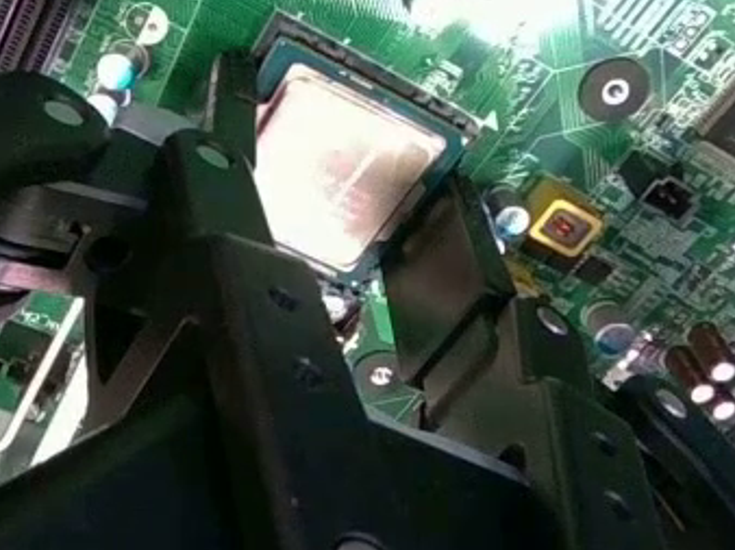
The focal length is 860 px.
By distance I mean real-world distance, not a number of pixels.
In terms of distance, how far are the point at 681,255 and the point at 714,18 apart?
0.05 metres

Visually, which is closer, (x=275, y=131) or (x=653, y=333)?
(x=275, y=131)

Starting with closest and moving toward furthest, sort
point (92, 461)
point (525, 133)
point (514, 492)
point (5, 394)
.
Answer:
point (92, 461)
point (514, 492)
point (525, 133)
point (5, 394)

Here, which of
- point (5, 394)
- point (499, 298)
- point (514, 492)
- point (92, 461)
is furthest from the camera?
point (5, 394)

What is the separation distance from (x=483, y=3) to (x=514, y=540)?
90mm

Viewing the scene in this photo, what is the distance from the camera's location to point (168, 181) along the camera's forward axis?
0.10 metres

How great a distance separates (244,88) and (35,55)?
0.121 ft

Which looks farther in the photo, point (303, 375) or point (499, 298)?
point (499, 298)

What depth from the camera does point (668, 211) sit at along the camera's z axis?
0.16m

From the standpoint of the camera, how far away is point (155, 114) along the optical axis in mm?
122

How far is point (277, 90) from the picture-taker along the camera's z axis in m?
0.14

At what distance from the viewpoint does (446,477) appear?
89 millimetres

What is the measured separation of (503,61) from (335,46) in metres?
0.03

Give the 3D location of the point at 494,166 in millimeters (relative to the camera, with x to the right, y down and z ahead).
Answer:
(23, -20, 161)

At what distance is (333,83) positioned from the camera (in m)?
0.14

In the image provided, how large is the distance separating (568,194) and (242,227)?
3.10 inches

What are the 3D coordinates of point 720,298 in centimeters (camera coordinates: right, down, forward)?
(7.1, 0.4, 18.3)

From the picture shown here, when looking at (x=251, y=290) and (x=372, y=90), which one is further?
(x=372, y=90)

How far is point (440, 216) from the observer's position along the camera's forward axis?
0.15 metres

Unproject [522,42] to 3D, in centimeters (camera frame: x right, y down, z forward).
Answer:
(2.6, -4.0, 14.7)

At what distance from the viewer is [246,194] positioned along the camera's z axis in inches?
4.16

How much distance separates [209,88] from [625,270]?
0.09m

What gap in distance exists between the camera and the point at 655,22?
0.484 feet
